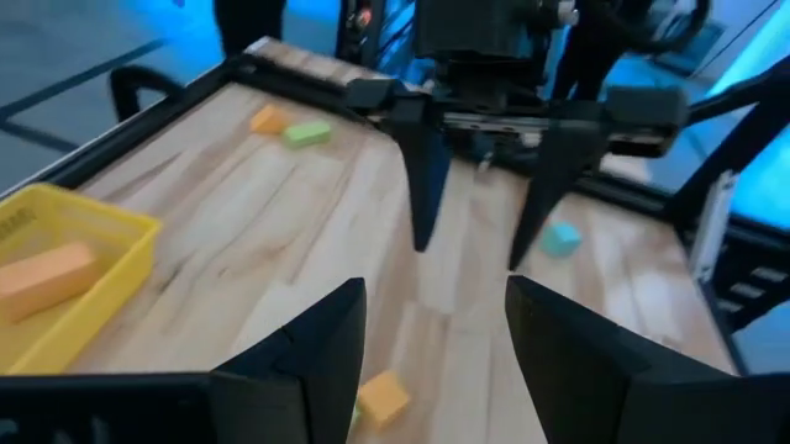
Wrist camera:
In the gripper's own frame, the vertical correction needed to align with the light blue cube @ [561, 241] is 0.128 m down.
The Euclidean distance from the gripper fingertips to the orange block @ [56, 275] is 0.331 m.
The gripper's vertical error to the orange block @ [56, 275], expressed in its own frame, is 0.082 m down.
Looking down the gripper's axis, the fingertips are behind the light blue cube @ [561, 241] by 0.355 m.
